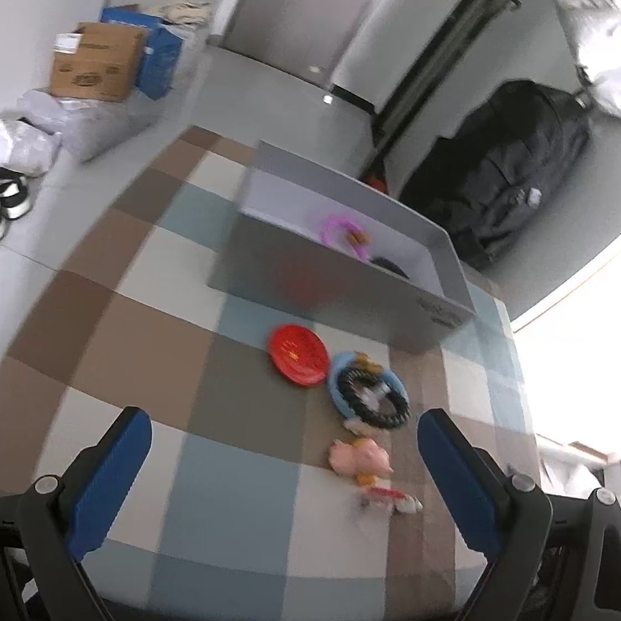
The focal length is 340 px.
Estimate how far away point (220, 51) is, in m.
1.755
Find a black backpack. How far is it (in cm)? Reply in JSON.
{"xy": [521, 166], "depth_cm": 38.5}
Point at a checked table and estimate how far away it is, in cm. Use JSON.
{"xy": [118, 342], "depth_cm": 16.4}
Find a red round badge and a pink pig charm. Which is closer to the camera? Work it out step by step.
Red round badge: at (298, 354), depth ~ 20.3 cm
Pink pig charm: at (362, 457), depth ~ 16.8 cm
Comparison: 16.8 < 20.3
Answer: pink pig charm
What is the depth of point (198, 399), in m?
0.168
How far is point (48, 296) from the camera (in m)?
0.157
